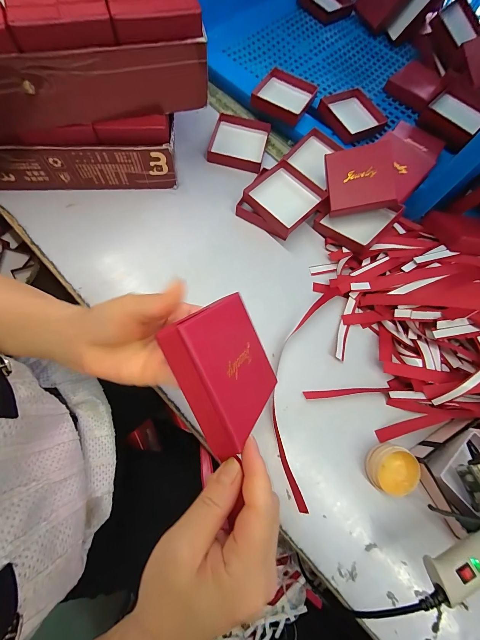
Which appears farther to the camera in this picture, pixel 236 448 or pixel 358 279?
pixel 358 279

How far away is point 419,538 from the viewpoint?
316mm

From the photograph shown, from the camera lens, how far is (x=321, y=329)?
14.90 inches

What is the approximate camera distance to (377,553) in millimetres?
302

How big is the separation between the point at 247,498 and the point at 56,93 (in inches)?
17.00

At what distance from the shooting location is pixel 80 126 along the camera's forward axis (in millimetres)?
335

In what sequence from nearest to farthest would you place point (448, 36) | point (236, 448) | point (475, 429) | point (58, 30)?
point (236, 448)
point (58, 30)
point (475, 429)
point (448, 36)

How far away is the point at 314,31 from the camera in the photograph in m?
0.570

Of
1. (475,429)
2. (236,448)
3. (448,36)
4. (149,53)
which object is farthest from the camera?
(448,36)

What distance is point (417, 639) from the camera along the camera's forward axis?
0.280m

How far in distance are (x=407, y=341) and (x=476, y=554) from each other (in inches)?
8.80

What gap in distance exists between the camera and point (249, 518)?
14.9 cm

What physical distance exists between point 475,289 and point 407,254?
0.092 metres

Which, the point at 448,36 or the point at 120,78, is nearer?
the point at 120,78

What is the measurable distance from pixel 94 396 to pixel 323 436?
0.295 meters

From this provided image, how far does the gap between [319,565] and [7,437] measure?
0.328 meters

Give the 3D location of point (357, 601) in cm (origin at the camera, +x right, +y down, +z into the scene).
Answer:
(12.4, 29.5, 28.4)

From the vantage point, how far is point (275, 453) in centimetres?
32.5

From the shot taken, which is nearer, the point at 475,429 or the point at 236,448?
the point at 236,448

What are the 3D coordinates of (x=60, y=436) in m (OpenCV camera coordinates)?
(-0.183, 0.118, 0.275)

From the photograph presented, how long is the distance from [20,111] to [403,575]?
26.19 inches

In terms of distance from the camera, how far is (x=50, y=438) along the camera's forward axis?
0.257m

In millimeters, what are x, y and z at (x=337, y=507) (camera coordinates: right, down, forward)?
(114, 218, 315)
